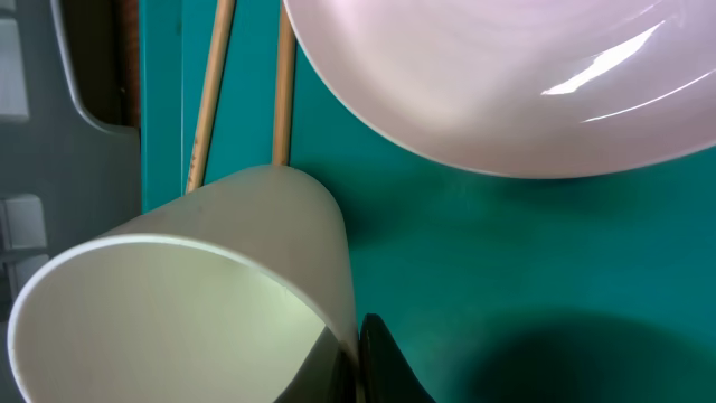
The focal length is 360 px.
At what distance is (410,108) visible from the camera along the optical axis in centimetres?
13.4

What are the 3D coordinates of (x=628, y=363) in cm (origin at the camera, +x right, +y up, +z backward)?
(9.4, -5.6, -12.3)

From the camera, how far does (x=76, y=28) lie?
0.656ft

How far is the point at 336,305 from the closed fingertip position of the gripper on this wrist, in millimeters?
26

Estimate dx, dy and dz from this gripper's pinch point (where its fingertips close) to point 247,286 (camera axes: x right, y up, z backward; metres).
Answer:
(-0.039, 0.004, -0.037)

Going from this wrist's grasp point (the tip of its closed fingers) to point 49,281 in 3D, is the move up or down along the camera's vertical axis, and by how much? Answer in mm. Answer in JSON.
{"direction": "up", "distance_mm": 18}

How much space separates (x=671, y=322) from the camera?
11.6 centimetres

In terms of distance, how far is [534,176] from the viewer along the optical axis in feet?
0.358

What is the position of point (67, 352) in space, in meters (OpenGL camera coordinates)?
(-0.065, -0.034, -0.081)

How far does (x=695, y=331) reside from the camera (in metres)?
0.114

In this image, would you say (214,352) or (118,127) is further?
(118,127)

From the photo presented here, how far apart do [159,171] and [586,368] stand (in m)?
0.223

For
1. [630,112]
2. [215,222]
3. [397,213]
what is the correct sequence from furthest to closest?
[397,213] > [630,112] > [215,222]

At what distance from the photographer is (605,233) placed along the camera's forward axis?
0.397 feet

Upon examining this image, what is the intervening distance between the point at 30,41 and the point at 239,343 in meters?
0.187

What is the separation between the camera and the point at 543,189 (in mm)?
128

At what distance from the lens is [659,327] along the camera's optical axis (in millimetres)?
118

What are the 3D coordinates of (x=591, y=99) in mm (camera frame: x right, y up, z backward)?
(75, 32, -113)

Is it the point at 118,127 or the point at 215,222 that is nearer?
the point at 215,222

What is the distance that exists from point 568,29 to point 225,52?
15.0cm

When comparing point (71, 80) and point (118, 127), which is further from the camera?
point (118, 127)

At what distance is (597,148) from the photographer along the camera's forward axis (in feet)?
0.352

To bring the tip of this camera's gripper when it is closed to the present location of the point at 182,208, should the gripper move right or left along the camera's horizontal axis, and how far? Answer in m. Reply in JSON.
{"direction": "left", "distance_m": 0.036}

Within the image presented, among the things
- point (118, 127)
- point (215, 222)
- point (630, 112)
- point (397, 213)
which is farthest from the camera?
point (118, 127)

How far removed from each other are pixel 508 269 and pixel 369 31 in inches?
4.13

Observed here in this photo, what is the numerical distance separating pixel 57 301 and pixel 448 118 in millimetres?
122

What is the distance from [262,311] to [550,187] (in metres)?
0.112
